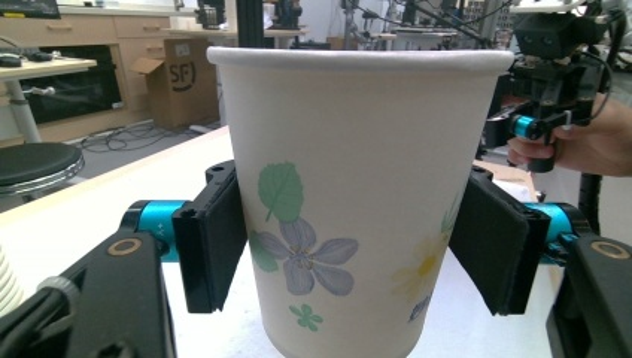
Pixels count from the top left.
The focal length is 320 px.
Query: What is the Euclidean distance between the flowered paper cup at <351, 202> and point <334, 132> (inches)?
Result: 0.6in
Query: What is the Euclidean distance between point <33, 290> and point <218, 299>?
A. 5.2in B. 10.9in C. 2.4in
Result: B.
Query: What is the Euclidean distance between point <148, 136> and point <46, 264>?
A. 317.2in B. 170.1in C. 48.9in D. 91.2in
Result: D.
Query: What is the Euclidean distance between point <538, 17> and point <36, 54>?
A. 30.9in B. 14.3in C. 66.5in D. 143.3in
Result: C.
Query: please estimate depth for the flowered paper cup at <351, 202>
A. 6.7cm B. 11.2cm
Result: A.
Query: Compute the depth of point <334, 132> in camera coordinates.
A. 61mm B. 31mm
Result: A.
